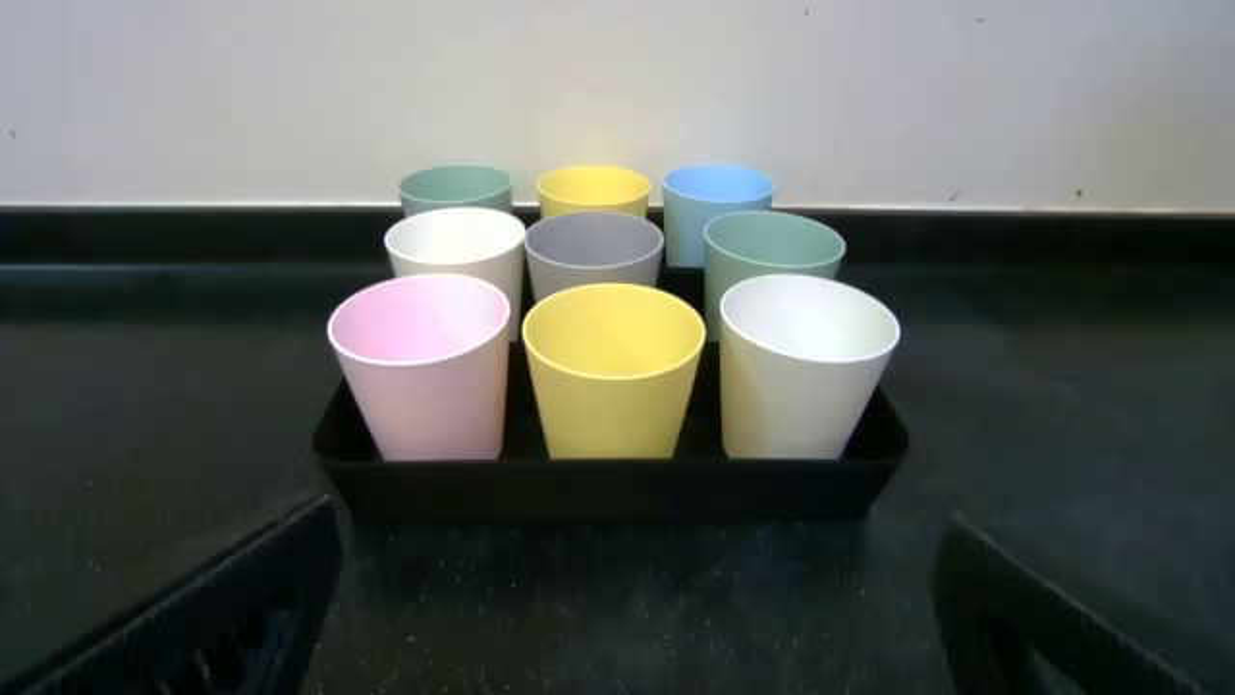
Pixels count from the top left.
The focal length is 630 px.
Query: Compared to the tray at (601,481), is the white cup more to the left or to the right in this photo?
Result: right
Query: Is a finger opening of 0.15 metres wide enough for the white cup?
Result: yes
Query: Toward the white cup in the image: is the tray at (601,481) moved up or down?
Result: up
